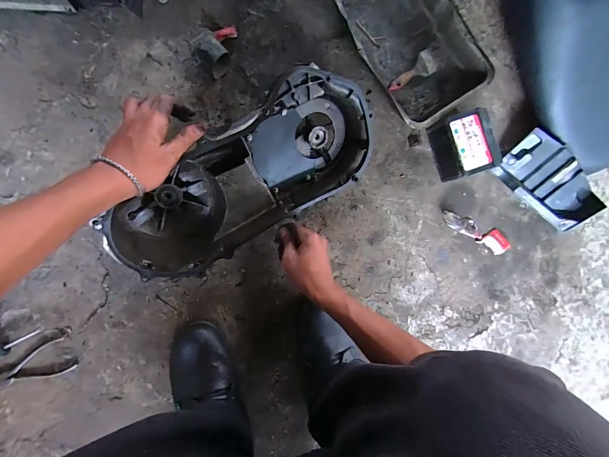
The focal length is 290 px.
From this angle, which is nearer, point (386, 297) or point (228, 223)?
point (228, 223)

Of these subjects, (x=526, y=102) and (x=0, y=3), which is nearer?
(x=0, y=3)

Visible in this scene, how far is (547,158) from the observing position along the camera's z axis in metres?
0.567

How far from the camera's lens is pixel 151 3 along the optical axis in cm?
49.0

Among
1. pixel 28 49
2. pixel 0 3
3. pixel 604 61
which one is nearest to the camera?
pixel 0 3

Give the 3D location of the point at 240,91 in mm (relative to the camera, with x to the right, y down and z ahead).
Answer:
(-114, -244, 519)

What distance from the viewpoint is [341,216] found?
21.58 inches

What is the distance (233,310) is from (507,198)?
580 millimetres

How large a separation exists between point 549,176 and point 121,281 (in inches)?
31.95

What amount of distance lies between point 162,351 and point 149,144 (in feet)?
1.143

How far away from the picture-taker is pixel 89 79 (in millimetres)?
479

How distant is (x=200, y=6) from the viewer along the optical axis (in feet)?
1.673

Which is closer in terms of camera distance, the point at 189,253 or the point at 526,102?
the point at 189,253

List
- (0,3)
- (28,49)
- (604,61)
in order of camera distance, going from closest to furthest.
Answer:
(0,3)
(28,49)
(604,61)

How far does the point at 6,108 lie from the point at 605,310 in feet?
3.859

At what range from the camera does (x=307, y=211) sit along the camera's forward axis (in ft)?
1.760

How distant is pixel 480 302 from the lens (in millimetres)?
584

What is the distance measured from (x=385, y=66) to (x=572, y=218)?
499mm

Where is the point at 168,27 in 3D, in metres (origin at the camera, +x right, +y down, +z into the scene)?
(-0.231, -0.340, 0.496)

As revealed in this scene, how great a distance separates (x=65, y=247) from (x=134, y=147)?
28.9 centimetres

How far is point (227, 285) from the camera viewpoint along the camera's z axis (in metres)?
0.511

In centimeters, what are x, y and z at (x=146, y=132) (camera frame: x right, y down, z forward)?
(-16.8, -10.2, 31.2)

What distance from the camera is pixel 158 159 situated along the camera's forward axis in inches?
12.51
